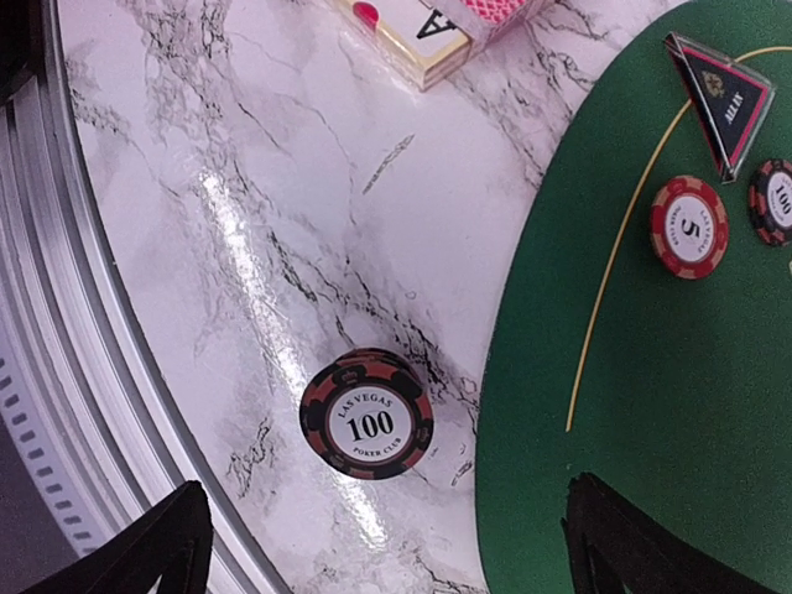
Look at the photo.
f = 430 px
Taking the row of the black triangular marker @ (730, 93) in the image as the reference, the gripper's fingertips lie below it.
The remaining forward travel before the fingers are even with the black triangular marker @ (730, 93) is 9.7 centimetres.
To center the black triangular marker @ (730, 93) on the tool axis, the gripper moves 15.5 centimetres right and 11.0 centimetres up.
